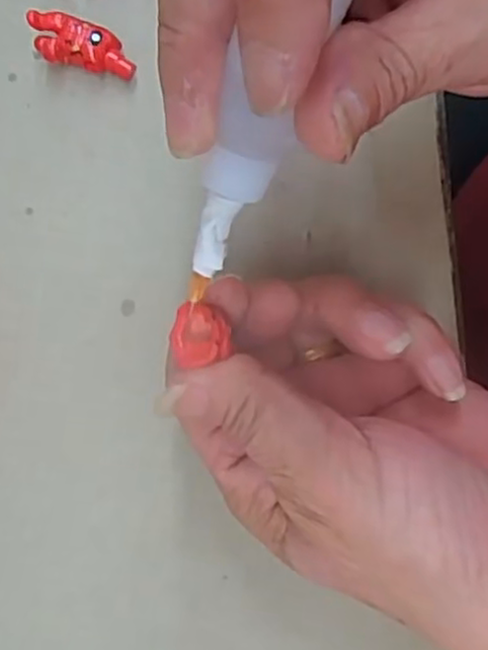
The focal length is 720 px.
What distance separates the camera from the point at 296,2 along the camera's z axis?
0.403 ft

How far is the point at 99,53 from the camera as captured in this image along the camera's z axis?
0.838ft

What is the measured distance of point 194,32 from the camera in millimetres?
139

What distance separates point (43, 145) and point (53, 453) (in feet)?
0.374

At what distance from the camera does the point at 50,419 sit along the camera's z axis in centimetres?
24.6

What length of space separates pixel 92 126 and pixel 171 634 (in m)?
0.179

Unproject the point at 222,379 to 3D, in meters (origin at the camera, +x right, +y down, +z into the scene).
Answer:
(-0.006, 0.014, 0.195)

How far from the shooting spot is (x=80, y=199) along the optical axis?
0.853 feet

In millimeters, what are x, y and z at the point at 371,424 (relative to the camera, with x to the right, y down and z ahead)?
(33, 25, 195)

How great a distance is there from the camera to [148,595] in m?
0.240

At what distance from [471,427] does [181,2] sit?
140 millimetres

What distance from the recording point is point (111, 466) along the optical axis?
244 mm

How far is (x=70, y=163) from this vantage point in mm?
263

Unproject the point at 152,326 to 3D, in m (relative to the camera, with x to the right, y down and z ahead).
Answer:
(-0.033, 0.000, 0.253)

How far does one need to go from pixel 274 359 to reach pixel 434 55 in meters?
0.107

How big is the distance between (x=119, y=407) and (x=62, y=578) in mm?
57

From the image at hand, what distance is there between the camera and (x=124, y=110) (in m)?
0.264
